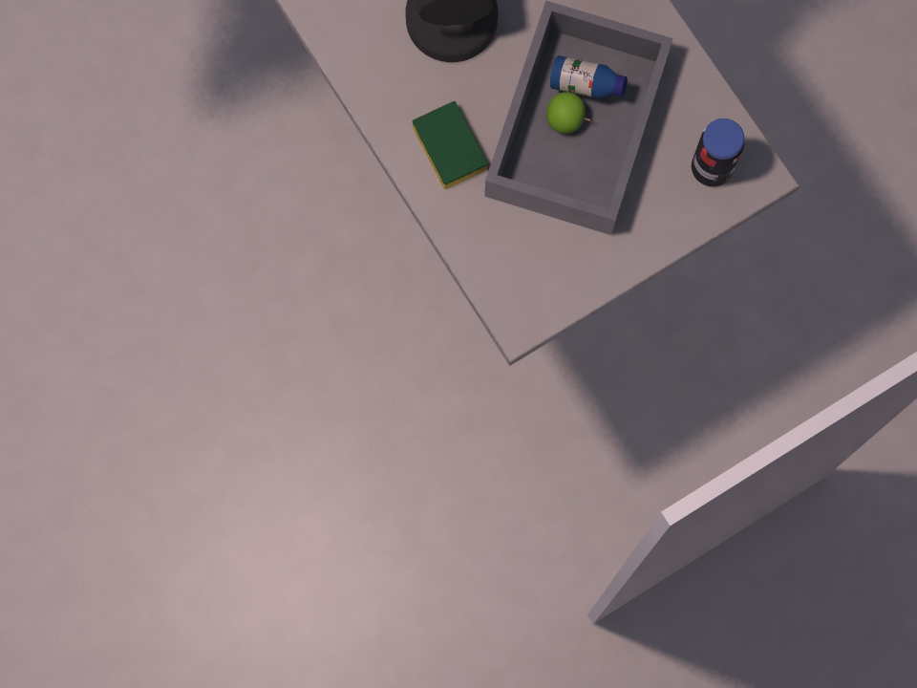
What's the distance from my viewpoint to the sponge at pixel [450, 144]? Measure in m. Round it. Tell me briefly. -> About 2.8 meters from the camera.
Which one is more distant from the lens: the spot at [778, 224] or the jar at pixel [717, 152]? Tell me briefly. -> The spot at [778, 224] is the more distant one.
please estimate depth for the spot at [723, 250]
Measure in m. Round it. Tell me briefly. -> Roughly 3.8 meters.
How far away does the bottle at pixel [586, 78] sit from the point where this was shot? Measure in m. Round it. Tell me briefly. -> The depth is 2.8 meters.
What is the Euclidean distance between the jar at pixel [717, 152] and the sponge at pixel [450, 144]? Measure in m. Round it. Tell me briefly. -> Straight line: 0.4 meters.
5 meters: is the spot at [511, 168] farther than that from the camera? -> nope
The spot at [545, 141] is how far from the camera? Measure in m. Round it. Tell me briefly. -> I'd estimate 2.9 meters.
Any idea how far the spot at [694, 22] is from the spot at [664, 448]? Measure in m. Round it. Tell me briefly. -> It comes to 0.9 meters.
